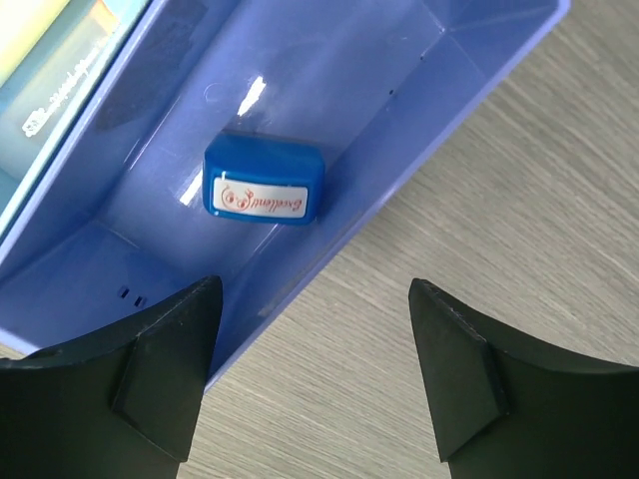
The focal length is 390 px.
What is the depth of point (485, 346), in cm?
8.3
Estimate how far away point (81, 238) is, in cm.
16.2
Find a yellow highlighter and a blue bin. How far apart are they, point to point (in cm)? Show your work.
Yellow highlighter: pixel (25, 19), depth: about 14.3 cm
Blue bin: pixel (369, 80), depth: about 16.3 cm
Difference in the image plane: about 13.0 cm
Depth difference = 16.3 - 14.3 = 2.0 cm
Total distance = sqrt(difference in the image plane^2 + depth difference^2) = sqrt(13.0^2 + 2.0^2) = 13.2 cm
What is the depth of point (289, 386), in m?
0.221
